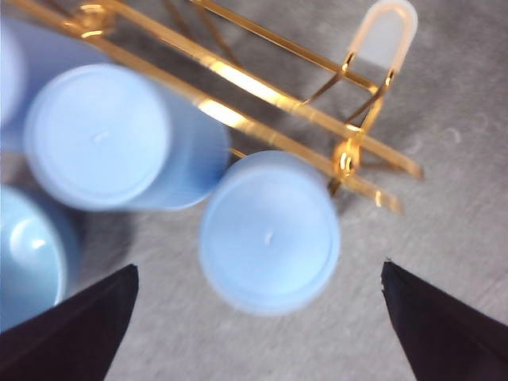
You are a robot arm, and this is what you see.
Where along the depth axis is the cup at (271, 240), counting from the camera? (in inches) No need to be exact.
5 inches

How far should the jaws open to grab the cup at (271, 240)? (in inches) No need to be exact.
2 inches

